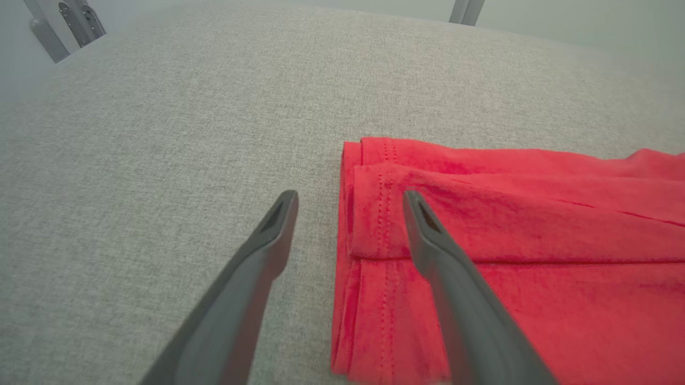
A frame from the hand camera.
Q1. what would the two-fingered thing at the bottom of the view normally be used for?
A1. it's a gripper, used for grasping and picking things up.

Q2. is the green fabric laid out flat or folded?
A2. the fabric is actually red, not green, and it's folded over.

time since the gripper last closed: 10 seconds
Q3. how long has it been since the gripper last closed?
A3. 10 seconds

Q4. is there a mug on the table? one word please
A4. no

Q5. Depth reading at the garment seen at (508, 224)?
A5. Roughly 11.7 centimeters

